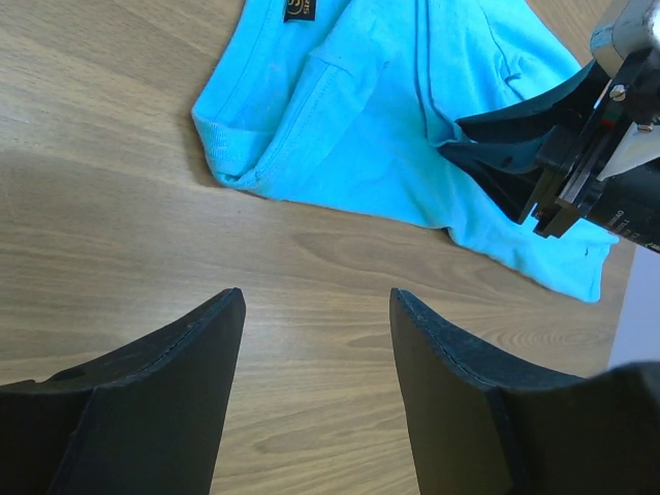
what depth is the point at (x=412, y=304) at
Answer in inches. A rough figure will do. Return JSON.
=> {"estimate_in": 5}
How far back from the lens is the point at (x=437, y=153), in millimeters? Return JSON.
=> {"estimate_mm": 299}
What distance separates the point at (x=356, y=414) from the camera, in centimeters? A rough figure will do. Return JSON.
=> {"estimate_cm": 31}
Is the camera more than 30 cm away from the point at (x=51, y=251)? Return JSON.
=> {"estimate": false}
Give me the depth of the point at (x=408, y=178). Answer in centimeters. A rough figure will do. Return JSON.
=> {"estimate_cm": 29}
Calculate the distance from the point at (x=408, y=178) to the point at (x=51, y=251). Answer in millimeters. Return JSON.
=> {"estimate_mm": 217}
